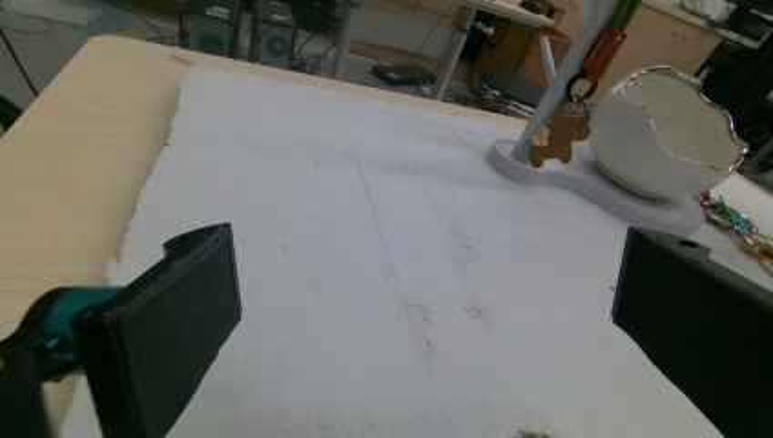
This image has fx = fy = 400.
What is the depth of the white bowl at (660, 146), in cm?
36.5
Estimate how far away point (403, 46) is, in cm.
193.6
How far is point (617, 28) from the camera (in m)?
0.293
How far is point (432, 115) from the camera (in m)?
0.428
